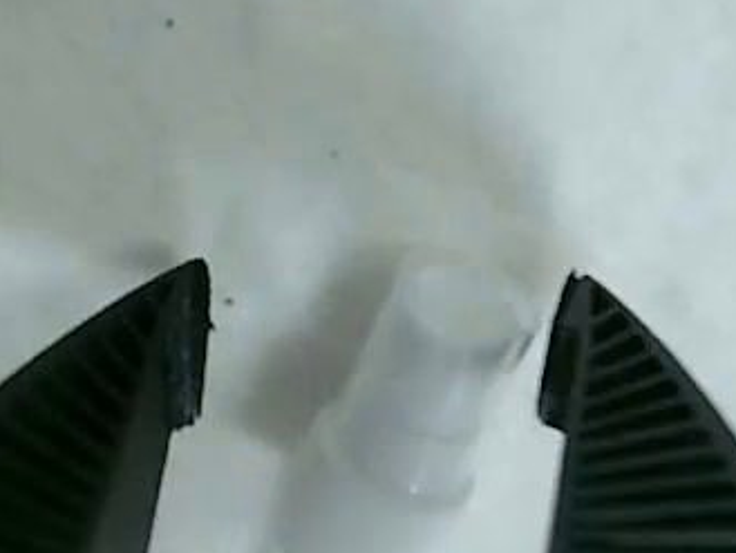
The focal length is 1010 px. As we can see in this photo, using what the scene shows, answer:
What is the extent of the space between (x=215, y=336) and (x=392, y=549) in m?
0.04

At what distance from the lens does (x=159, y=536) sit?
0.489 ft

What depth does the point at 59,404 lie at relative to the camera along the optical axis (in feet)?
0.34

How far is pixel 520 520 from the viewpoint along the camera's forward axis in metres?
0.15

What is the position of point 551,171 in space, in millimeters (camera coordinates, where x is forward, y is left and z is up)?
(121, -22, 13)

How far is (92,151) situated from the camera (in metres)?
0.12

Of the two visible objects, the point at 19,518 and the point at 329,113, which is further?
the point at 329,113

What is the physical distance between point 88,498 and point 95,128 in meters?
0.04

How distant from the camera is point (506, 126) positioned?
0.12 meters

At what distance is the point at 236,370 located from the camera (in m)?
0.14

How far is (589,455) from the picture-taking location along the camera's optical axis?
0.329 ft

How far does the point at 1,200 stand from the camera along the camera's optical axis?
12.0 cm

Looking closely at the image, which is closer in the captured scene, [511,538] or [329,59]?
[329,59]

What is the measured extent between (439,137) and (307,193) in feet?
0.06

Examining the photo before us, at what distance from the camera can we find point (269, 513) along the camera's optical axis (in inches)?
5.82

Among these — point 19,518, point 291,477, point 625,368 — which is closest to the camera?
point 19,518

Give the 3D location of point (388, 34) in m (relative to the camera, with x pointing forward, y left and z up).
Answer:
(0.112, -0.002, 0.027)

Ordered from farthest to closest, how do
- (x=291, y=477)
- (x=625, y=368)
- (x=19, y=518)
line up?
(x=291, y=477) > (x=625, y=368) > (x=19, y=518)

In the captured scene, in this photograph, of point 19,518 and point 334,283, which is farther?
point 334,283

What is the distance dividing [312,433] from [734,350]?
2.20 inches

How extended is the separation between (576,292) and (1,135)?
2.77 inches

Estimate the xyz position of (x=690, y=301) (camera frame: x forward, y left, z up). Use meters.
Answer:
(0.132, -0.040, -0.003)

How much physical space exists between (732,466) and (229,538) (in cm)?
7.7
